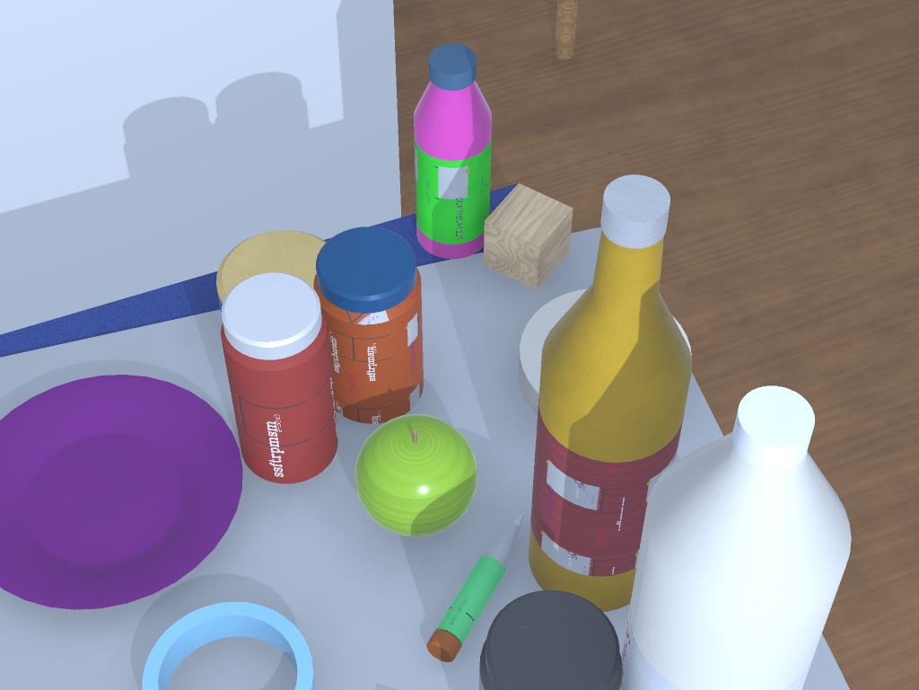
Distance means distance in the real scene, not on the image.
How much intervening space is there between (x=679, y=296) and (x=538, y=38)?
524 millimetres

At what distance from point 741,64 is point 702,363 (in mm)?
560

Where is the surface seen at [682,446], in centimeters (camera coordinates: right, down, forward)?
(14.0, 6.3, 99.3)

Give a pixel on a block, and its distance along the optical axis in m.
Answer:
[527, 236], 1.049 m

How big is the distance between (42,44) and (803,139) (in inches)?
47.89

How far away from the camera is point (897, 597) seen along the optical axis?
1706 millimetres

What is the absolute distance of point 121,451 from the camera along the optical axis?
985mm

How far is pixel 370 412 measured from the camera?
98.8cm

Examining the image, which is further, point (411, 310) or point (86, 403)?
point (86, 403)

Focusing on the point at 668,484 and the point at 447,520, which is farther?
the point at 447,520

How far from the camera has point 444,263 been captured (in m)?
1.092

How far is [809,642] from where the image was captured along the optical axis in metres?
0.692

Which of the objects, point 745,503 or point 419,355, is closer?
point 745,503

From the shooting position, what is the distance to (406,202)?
2.084 metres

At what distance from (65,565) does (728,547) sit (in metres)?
0.448

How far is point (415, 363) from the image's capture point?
97.5 centimetres

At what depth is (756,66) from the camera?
2258 millimetres

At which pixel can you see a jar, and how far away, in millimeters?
[371, 322], 922 millimeters

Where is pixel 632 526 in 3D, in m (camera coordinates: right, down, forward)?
(0.093, 0.098, 0.852)
